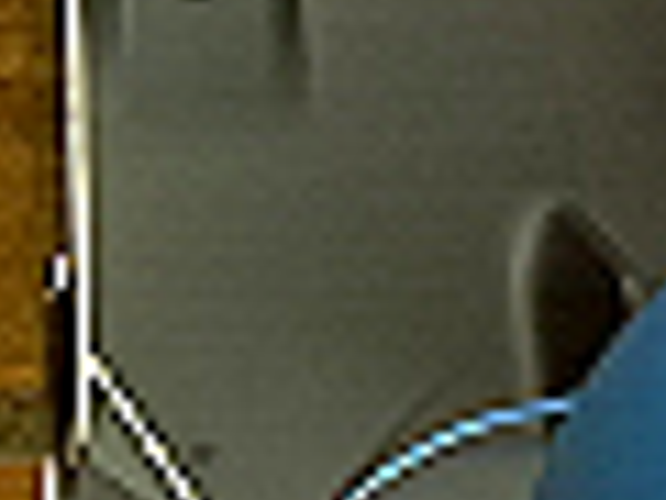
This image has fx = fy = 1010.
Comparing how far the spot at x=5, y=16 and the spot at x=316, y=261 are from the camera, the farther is the spot at x=5, y=16.
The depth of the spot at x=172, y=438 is 384 mm.
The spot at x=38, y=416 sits 690 mm from the camera.
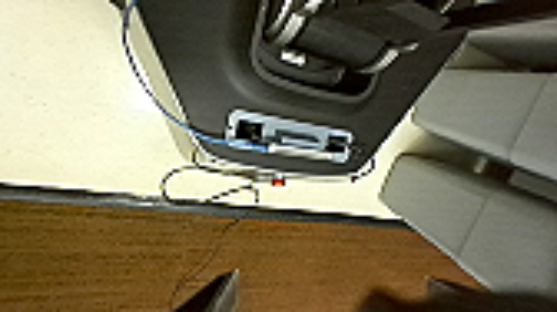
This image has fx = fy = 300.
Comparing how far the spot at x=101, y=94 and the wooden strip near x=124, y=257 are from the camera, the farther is the wooden strip near x=124, y=257.
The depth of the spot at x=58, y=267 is 754 mm.
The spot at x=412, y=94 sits 570 mm from the camera.
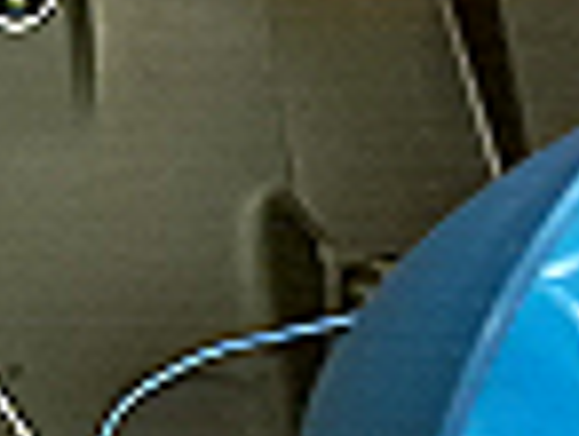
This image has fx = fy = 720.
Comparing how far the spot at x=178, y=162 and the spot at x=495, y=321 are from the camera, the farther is the spot at x=178, y=162.
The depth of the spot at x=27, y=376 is 385 mm.
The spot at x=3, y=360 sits 383 mm from the camera.
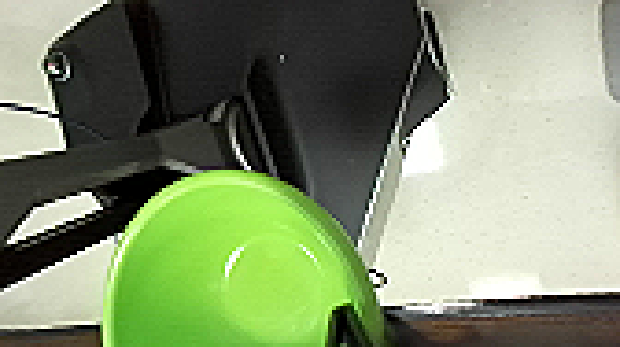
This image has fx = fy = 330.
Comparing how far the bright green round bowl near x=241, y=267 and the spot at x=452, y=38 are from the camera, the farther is the spot at x=452, y=38.
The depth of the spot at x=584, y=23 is 581 mm.
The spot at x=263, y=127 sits 426 mm from the camera.
